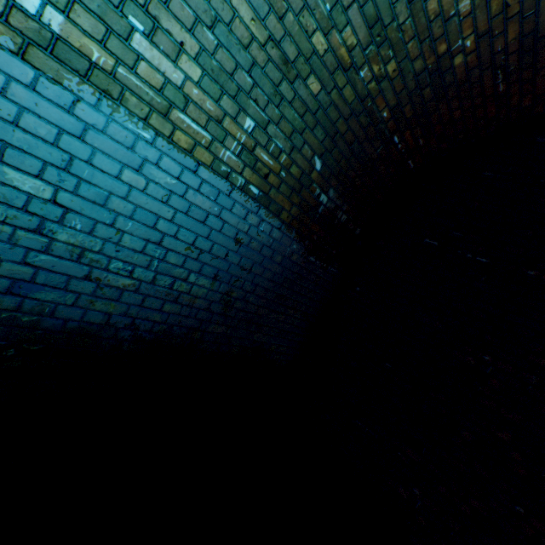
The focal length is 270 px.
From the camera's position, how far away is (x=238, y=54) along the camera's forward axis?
1733mm

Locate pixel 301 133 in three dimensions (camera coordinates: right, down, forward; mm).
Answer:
(243, -1152, 2254)

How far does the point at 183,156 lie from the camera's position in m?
1.79

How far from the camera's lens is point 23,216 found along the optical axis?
1.42 metres

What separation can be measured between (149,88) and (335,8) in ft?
4.48

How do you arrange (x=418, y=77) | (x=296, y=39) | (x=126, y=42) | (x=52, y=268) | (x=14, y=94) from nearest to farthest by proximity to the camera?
(x=14, y=94) < (x=126, y=42) < (x=52, y=268) < (x=296, y=39) < (x=418, y=77)

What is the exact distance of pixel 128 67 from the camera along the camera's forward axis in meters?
1.45

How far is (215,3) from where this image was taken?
155 cm

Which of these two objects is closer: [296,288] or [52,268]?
[52,268]

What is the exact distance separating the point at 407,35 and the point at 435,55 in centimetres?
36

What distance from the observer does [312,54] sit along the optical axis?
1.95 m

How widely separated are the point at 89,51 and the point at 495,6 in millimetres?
2760

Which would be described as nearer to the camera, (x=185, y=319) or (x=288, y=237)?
(x=185, y=319)

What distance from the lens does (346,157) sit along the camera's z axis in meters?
2.63

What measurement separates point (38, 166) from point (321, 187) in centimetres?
211

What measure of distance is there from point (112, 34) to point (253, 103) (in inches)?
34.1

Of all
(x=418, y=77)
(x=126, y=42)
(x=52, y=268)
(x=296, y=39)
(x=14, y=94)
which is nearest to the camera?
(x=14, y=94)

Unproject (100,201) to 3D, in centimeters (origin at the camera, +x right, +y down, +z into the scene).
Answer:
(-101, -42, 160)

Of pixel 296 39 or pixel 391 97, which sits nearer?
pixel 296 39

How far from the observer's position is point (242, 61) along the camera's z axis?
1.76 m

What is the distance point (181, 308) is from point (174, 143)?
3.97ft

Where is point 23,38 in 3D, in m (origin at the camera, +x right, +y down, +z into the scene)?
(-1.10, -1.03, 1.21)

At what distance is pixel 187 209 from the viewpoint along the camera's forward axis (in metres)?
1.94
